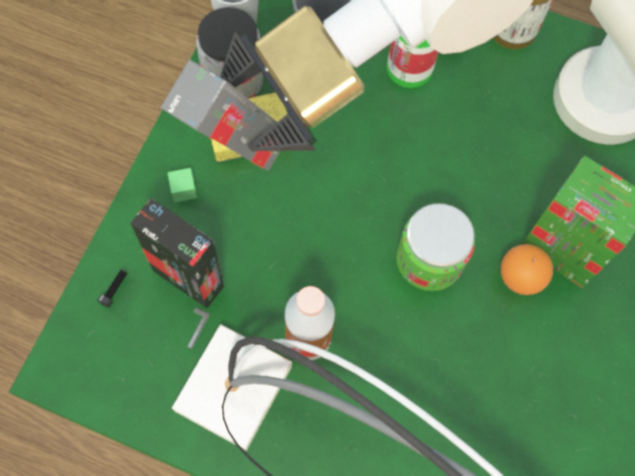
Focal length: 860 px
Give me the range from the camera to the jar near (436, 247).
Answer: 40.5 inches
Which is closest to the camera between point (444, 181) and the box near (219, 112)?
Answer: the box near (219, 112)
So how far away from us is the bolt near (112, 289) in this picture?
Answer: 42.7 inches
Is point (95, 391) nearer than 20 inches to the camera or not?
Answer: no
